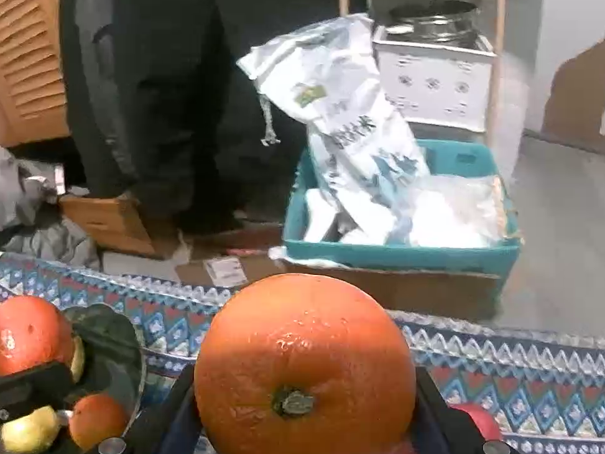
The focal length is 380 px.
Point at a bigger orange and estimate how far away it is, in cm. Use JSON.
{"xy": [304, 370], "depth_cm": 8.0}
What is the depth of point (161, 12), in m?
0.44
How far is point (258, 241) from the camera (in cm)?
88.1
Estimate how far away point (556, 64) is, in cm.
107.4
